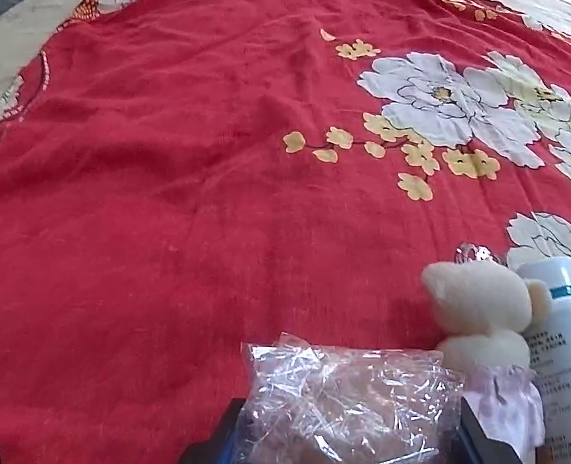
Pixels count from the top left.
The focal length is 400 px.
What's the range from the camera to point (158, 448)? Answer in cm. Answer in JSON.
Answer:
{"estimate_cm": 13.3}
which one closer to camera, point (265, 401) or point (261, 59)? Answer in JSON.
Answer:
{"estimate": "point (265, 401)"}
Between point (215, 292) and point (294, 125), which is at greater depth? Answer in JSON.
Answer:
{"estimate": "point (294, 125)"}
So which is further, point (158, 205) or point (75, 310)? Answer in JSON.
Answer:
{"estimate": "point (158, 205)"}
